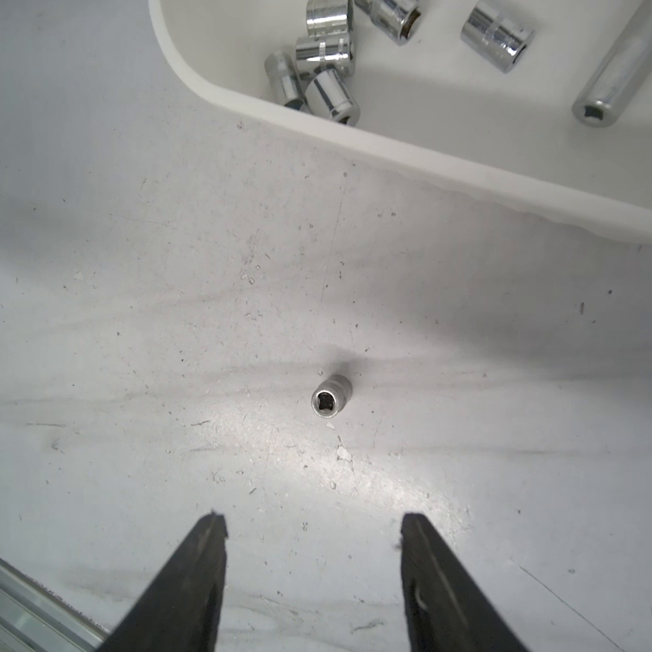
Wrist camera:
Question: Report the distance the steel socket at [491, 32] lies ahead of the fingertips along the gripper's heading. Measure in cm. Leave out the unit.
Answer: 13.0

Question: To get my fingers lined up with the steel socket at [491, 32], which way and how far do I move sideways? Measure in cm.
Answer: 7.5 right

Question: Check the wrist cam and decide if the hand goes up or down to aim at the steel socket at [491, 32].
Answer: up

